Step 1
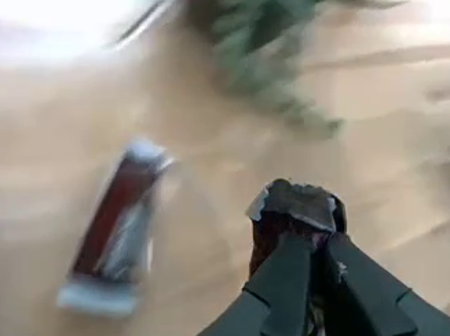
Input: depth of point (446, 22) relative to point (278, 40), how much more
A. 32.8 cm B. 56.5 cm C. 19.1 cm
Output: C
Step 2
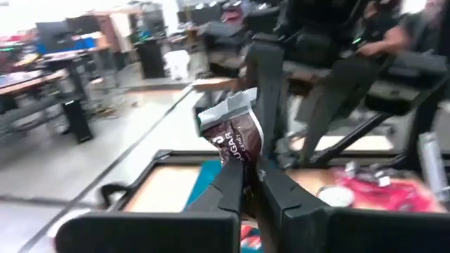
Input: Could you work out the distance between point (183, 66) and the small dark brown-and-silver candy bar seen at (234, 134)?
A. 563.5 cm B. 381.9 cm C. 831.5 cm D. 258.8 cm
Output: A
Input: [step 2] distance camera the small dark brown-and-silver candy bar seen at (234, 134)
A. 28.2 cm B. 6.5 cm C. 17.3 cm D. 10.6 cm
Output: D
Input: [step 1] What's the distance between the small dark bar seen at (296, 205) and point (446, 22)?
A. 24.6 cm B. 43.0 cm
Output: B
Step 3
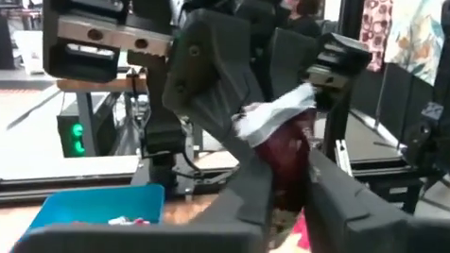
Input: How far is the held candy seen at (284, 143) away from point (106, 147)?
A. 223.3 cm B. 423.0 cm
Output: A
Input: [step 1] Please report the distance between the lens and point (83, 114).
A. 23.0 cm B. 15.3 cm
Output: A
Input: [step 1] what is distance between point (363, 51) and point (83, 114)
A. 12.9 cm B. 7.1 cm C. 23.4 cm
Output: C
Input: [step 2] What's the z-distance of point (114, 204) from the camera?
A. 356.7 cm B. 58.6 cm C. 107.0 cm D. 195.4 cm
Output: B
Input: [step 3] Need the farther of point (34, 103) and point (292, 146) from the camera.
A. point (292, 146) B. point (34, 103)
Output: B
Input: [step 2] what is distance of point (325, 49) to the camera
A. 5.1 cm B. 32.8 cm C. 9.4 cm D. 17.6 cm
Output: D
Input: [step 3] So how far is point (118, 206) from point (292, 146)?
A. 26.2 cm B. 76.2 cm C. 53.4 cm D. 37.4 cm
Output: C
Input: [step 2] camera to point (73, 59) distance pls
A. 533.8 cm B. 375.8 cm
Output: B
